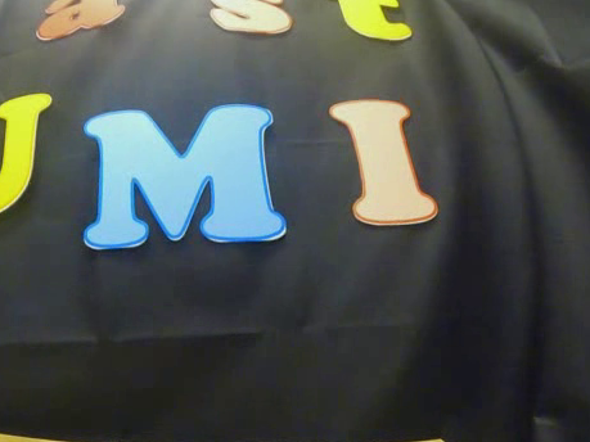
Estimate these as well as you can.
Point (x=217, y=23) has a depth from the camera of 0.847 m.
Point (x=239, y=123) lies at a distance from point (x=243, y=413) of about 0.592 m.
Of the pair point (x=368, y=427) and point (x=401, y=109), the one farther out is point (x=401, y=109).
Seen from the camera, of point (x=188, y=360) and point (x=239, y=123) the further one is point (x=239, y=123).
